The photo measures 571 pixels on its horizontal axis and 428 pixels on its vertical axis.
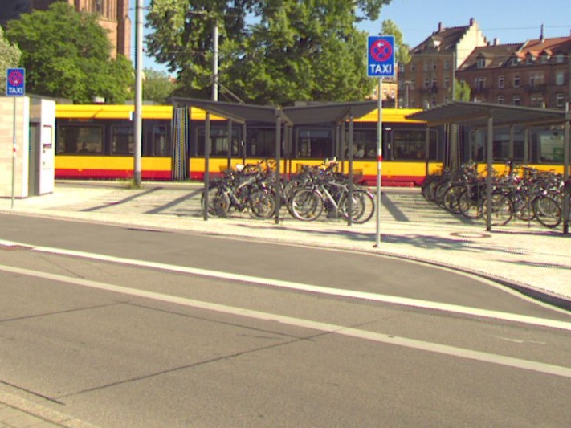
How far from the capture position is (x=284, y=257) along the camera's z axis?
37.5 ft

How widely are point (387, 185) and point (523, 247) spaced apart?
60.3 feet

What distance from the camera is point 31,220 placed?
645 inches

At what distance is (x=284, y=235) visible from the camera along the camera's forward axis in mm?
14489

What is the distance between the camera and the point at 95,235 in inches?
550

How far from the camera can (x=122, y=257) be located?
37.8 feet

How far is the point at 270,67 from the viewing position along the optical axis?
59.8 m

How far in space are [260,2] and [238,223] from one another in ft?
154

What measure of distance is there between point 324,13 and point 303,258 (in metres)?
50.0

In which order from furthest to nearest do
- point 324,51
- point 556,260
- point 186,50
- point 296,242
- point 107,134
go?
point 324,51, point 186,50, point 107,134, point 296,242, point 556,260

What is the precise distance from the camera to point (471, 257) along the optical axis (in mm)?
12121

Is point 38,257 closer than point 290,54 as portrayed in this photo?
Yes

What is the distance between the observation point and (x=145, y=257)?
11.4 m

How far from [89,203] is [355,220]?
8.74m

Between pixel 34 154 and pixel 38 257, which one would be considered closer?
pixel 38 257

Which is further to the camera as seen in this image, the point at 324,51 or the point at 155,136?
the point at 324,51

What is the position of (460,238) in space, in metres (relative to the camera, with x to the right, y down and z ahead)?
(3.28, 0.41, 15.61)

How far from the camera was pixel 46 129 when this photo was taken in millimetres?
23685

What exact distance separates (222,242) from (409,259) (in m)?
3.17

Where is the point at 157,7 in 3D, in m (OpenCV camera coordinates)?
(-9.68, -15.14, 58.89)

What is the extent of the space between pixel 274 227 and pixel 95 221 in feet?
11.9

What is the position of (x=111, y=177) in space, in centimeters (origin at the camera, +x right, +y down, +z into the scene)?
(-729, -148, 3306)

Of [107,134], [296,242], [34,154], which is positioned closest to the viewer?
[296,242]
